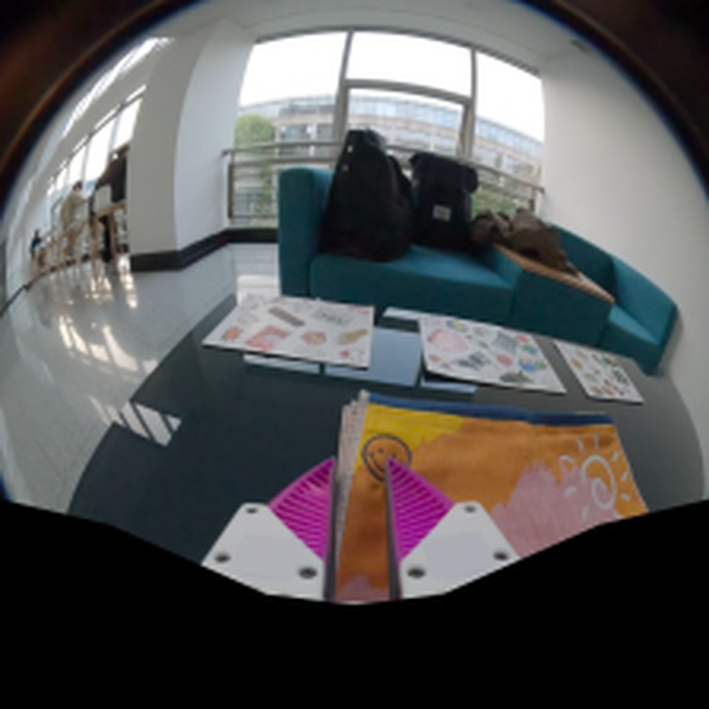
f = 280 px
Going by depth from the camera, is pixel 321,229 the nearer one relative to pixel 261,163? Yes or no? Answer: yes
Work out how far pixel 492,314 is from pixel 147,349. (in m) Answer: 1.489
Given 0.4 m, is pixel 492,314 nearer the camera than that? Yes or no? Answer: no
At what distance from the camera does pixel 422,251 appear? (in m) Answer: 0.922
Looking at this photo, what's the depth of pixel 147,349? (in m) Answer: 1.096
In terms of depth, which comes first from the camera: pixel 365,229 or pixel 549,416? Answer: pixel 549,416
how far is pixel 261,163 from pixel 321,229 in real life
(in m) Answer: 2.316
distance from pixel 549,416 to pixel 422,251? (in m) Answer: 0.812
